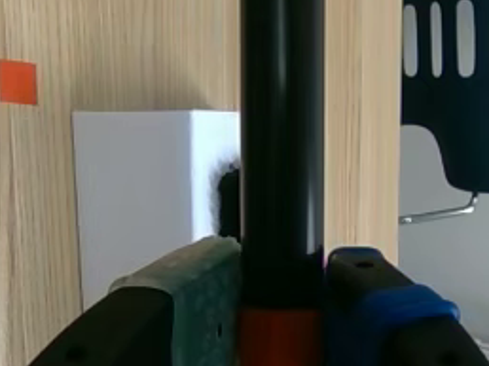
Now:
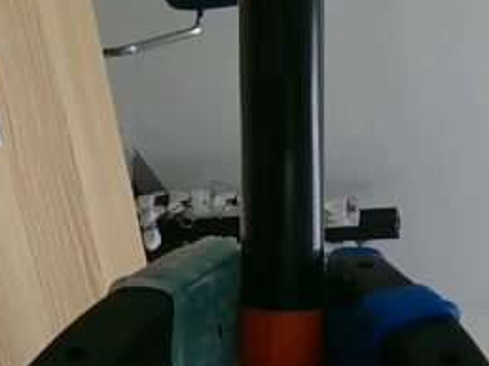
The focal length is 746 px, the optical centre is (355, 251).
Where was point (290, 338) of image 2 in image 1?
moved
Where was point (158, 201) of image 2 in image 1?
hidden
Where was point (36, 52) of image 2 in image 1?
hidden
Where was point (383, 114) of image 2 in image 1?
out of view
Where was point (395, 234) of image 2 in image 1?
out of view
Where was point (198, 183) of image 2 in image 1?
hidden
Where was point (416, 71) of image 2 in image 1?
out of view
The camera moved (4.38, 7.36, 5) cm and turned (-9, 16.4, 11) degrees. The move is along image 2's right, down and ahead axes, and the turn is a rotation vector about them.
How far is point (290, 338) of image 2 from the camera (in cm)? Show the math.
Same point in image 1: it moved, so can't triangulate
Depth by eye ≈ 11.4 cm
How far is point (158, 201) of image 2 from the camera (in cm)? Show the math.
Same point in image 1: hidden, so can't triangulate
Depth by eye ≈ 197.3 cm
